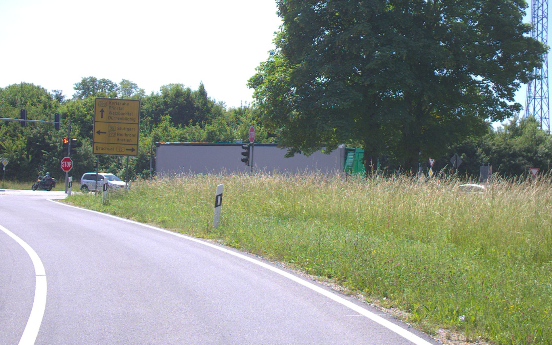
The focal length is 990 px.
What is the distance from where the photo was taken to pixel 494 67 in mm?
42774

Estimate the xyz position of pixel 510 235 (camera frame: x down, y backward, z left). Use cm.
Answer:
(102, -1517, -364)

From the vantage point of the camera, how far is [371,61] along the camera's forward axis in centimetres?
3774

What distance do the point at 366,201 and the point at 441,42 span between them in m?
19.2

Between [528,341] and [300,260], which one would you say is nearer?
[528,341]

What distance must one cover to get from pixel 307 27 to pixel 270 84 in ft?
8.90

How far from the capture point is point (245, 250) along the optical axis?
16450mm

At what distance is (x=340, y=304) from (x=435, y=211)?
790 centimetres

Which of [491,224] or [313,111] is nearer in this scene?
[491,224]

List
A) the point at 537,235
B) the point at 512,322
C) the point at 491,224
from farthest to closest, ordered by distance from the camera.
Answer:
the point at 491,224, the point at 537,235, the point at 512,322

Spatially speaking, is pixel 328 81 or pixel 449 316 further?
pixel 328 81

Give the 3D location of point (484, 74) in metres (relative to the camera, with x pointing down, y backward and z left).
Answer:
(-4.19, -43.88, -9.39)

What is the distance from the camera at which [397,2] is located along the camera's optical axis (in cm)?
4255

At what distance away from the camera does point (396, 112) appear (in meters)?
37.5

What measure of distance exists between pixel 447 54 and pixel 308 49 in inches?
284

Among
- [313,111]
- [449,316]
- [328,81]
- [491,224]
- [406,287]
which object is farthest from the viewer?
[328,81]

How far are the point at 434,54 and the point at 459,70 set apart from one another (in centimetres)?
382

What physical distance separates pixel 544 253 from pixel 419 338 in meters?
5.83

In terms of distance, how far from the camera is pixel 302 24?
39.1m

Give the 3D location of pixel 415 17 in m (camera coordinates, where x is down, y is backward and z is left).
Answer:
(-5.89, -38.44, -5.50)

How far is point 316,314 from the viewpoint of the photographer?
9600 millimetres

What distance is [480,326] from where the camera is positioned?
9.01 meters

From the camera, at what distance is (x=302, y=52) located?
41.0 meters
